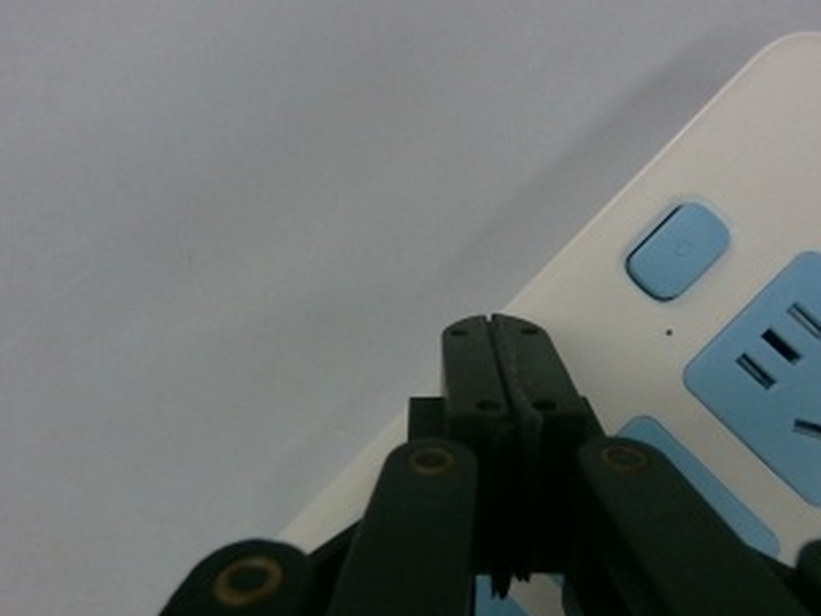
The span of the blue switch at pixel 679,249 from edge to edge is 1.2 cm.
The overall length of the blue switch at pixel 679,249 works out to 1.9 cm.
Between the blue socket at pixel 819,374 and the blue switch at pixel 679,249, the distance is 3.3 cm.
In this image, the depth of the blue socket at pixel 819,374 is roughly 10.4 cm.
